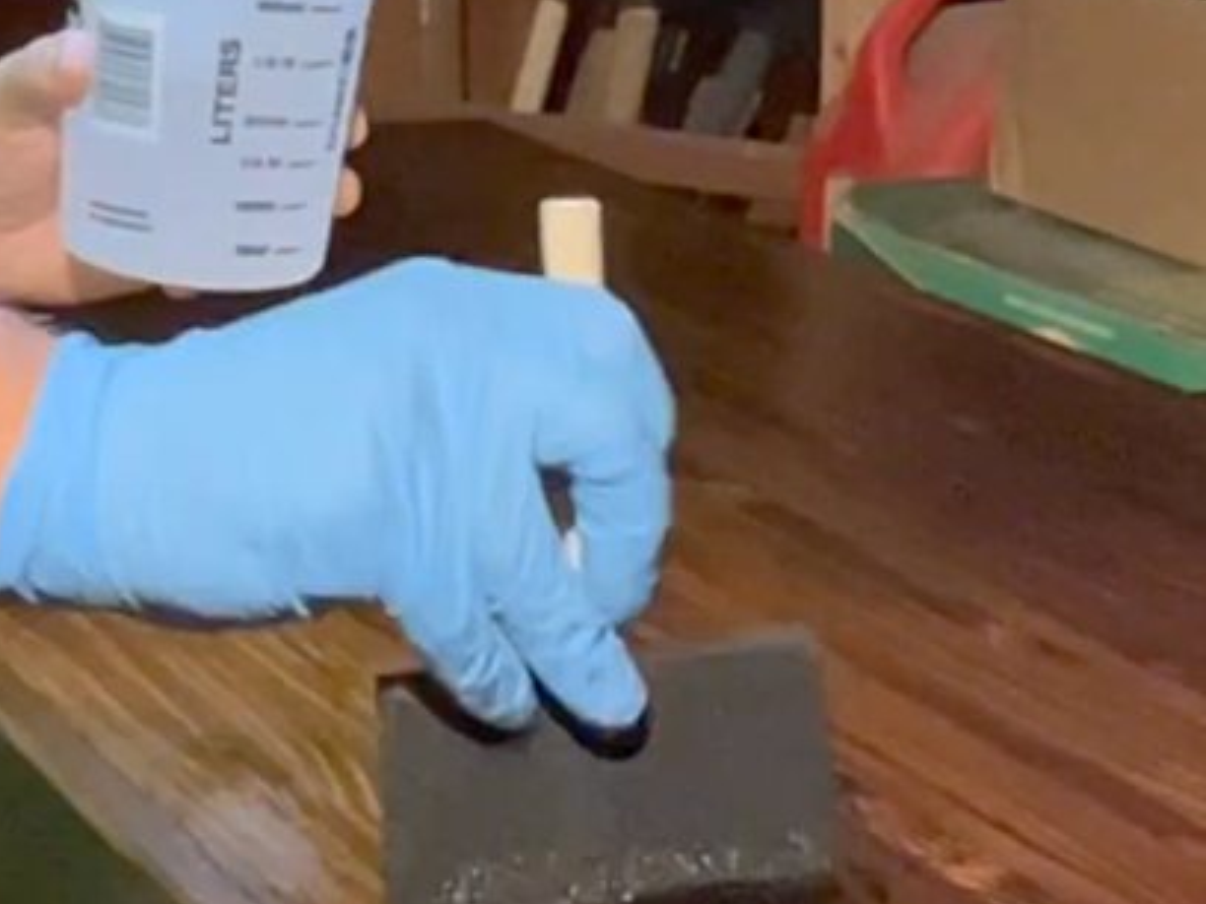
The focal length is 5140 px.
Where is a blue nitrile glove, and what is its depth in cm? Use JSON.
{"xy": [370, 480], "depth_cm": 121.5}
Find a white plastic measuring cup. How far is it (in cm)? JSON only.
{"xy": [217, 45], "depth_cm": 142.2}
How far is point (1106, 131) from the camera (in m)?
1.91
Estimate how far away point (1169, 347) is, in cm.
175.6
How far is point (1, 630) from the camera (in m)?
1.48
